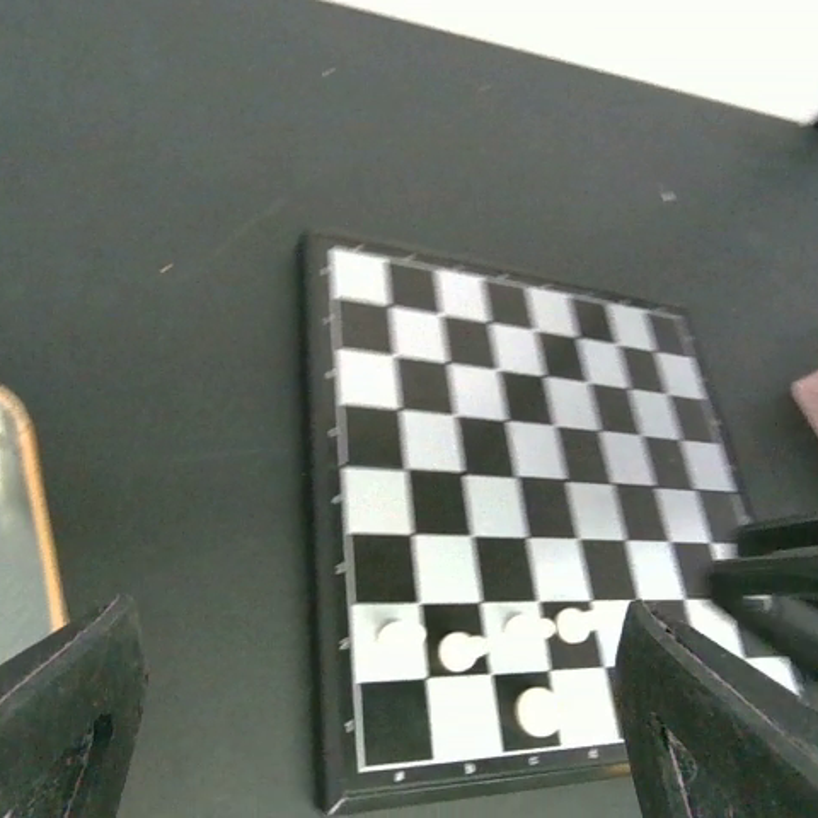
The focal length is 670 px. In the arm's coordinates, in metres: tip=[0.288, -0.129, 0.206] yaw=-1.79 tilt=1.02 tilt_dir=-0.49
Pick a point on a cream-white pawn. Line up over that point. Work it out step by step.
Cream-white pawn: at (462, 648)
Spot straight below the gripper: (181, 731)
Gap right in the image ≈ 0.111 m
Gap up in the image ≈ 0.036 m
Image right, in the arm's axes = (cos(yaw), sin(yaw)) = (cos(-1.79), sin(-1.79)) = (-0.217, -0.976)
Image up, in the arm's axes = (-sin(yaw), cos(yaw)) = (0.976, -0.217)
Move = gap right × image right + gap up × image up = 0.111 × (-0.217, -0.976) + 0.036 × (0.976, -0.217) = (0.011, -0.116) m
New position = tip + move = (0.288, -0.129) + (0.011, -0.116) = (0.299, -0.245) m
Distance to move = √(0.011² + (-0.116)²) = 0.117 m
Lined up already (within 0.02 m)? 0.117 ≥ 0.02, so no
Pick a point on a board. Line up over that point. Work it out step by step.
Board: at (522, 452)
Spot straight below the gripper: (181, 731)
Gap right in the image ≈ 0.153 m
Gap up in the image ≈ 0.141 m
Image right, in the arm's axes = (cos(yaw), sin(yaw)) = (cos(-1.79), sin(-1.79)) = (-0.217, -0.976)
Image up, in the arm's axes = (-sin(yaw), cos(yaw)) = (0.976, -0.217)
Move = gap right × image right + gap up × image up = 0.153 × (-0.217, -0.976) + 0.141 × (0.976, -0.217) = (0.104, -0.180) m
New position = tip + move = (0.288, -0.129) + (0.104, -0.180) = (0.392, -0.309) m
Distance to move = √(0.104² + (-0.180)²) = 0.208 m
Lined up already (within 0.02 m)? 0.208 ≥ 0.02, so no
